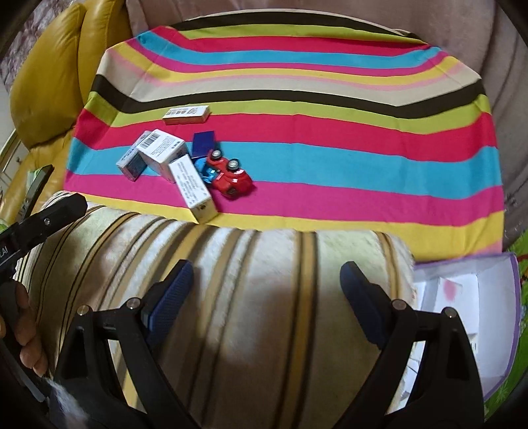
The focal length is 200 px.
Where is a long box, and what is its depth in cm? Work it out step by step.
Pixel: (193, 184)
Endpoints: (181, 196), (204, 183)
Size in pixels = √((204 − 181)² + (196 − 183)²) = 26 px
Real size ≈ 2.4 cm
Depth = focal length × real size / size in pixels = 200 × 2.4 / 26 = 18.5 cm
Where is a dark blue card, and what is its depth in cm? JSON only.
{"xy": [204, 143], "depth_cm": 22.8}
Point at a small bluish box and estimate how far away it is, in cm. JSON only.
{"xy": [132, 161], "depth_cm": 22.2}
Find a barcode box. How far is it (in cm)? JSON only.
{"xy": [161, 150], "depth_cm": 20.7}
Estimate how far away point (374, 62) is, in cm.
38.0
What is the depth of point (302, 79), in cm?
35.5
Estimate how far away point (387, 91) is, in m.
0.330
